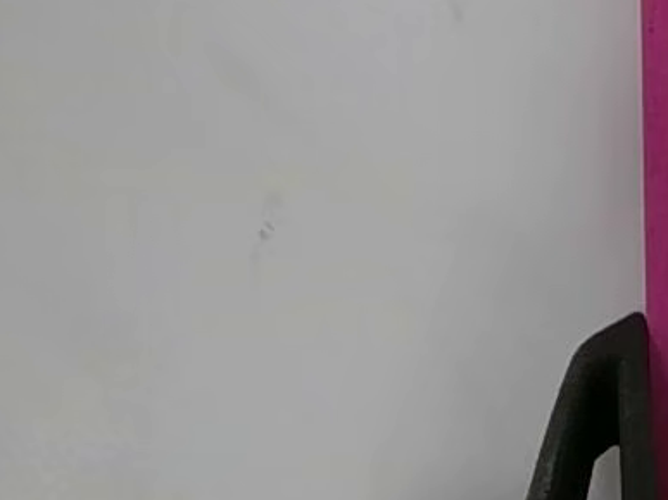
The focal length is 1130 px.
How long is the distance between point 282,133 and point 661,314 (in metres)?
0.057

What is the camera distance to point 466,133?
0.472 feet

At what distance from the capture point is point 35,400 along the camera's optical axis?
0.499 ft

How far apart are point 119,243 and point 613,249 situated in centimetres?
6.2

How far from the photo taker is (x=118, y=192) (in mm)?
157

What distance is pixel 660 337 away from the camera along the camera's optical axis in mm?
116

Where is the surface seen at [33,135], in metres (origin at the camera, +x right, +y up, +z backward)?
(-0.037, 0.014, -0.163)

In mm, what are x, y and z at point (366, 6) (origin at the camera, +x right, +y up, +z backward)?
(5, 31, -153)

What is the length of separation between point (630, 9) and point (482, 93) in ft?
0.070

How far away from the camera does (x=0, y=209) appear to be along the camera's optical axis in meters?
0.161

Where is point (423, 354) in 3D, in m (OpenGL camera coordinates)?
(0.011, -0.012, -0.137)

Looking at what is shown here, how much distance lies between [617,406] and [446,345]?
0.027 meters

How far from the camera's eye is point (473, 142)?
143mm

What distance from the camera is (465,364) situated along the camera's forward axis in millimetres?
135

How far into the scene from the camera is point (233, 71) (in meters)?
0.157

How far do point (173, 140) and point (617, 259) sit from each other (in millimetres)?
59

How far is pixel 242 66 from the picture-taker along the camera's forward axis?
0.513ft
